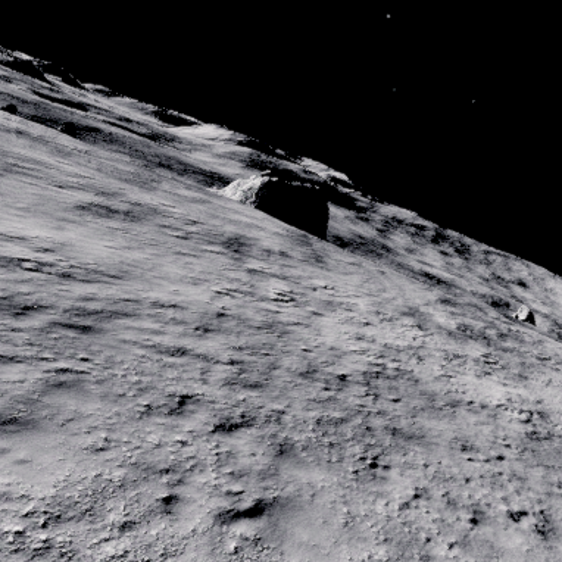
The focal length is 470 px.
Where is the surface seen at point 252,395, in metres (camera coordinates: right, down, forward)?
(-0.62, 2.50, 11.01)

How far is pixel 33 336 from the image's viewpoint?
986 centimetres

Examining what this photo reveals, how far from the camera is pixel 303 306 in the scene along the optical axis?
20671 mm

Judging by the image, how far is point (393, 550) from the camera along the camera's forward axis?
782 centimetres

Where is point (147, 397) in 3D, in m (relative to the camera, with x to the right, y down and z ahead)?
(-2.47, 2.14, 9.29)

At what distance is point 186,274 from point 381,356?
8066mm

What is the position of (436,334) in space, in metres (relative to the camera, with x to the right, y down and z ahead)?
(8.30, 2.76, 25.24)

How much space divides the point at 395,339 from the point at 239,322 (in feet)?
28.6

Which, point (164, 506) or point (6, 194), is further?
point (6, 194)

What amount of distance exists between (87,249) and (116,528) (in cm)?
1230

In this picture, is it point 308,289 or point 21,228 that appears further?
point 308,289

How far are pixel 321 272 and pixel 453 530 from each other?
22090mm

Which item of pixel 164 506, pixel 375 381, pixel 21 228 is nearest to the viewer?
pixel 164 506

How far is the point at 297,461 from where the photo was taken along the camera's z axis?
9177 mm

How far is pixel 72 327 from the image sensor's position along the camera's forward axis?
35.6ft

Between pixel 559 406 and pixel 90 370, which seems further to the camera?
pixel 559 406

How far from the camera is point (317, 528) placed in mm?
7637

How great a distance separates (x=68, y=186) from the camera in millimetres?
26212

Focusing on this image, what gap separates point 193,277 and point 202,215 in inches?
644

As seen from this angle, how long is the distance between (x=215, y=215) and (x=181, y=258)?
1601 cm

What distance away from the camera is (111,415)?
8357mm

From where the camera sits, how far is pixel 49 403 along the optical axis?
8.04 meters

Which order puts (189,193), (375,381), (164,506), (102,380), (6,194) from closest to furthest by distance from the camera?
(164,506) < (102,380) < (375,381) < (6,194) < (189,193)
